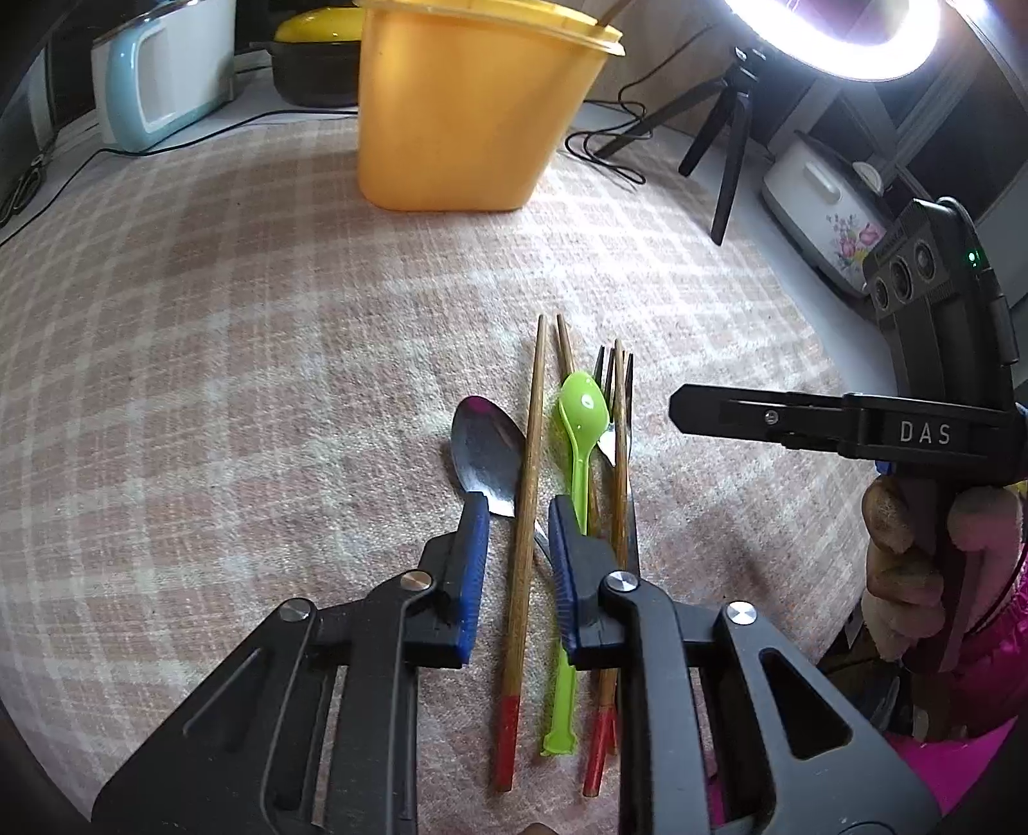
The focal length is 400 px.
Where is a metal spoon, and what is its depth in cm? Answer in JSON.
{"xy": [487, 442], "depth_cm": 16.1}
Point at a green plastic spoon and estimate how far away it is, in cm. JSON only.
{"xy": [583, 410], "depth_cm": 17.4}
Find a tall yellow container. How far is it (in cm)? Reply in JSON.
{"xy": [473, 91], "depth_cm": 14.7}
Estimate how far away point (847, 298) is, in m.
0.446
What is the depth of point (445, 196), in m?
0.213
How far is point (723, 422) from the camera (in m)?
0.129
